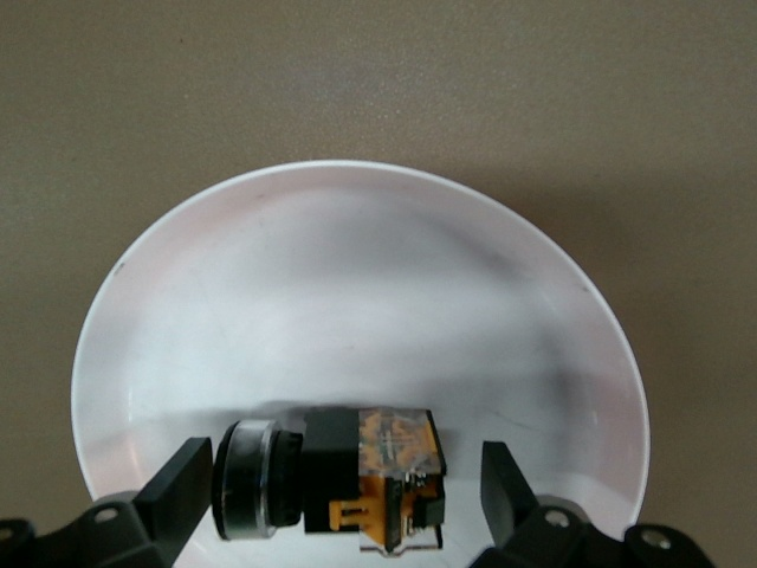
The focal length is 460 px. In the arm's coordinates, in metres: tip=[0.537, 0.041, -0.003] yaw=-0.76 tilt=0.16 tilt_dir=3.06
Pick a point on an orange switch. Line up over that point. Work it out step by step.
Orange switch: at (337, 485)
Going straight down, the gripper lands at: (351, 452)
Offset right in the picture ≈ 0.002 m
Offset up in the picture ≈ 0.011 m, after correcting for the viewing angle (in raw pixels, the point is below the landing spot)
Picture right, in the arm's axes = (cos(yaw), sin(yaw)) = (cos(-0.76), sin(-0.76)) = (0.725, -0.689)
Picture up, in the arm's axes = (-sin(yaw), cos(yaw)) = (0.689, 0.725)
Move = offset right × picture right + offset up × picture up = 0.002 × (0.725, -0.689) + 0.011 × (0.689, 0.725) = (0.009, 0.007) m
Goal = tip + move = (0.537, 0.041) + (0.009, 0.007) = (0.546, 0.048) m
Length of the move = √(0.009² + 0.007²) = 0.011 m
Lined up before the move (within 0.02 m)? 0.011 < 0.02, so yes
